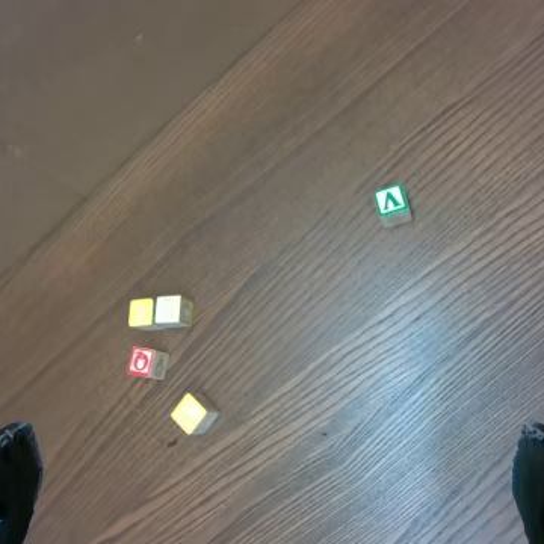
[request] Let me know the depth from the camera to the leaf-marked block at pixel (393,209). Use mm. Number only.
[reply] 469
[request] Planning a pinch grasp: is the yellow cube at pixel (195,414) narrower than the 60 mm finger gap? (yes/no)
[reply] yes
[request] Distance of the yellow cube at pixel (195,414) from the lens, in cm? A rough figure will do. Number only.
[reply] 49
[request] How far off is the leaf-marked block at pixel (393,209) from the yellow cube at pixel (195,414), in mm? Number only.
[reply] 280
